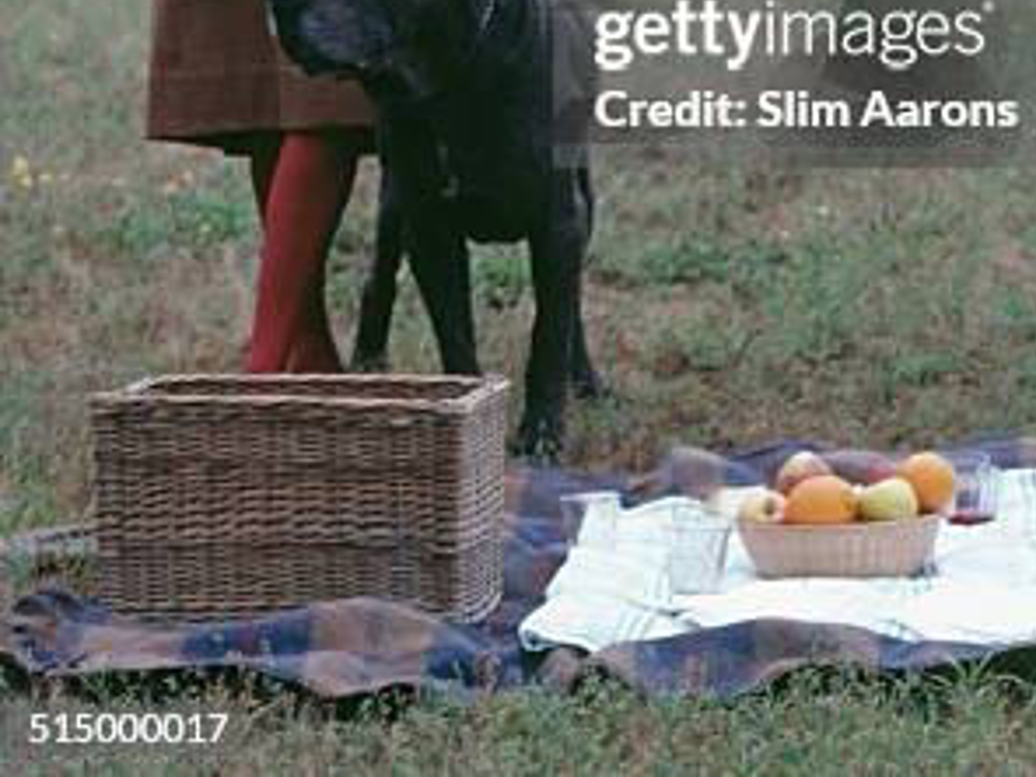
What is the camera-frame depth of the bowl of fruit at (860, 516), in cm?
885.0
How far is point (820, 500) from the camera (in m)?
8.870
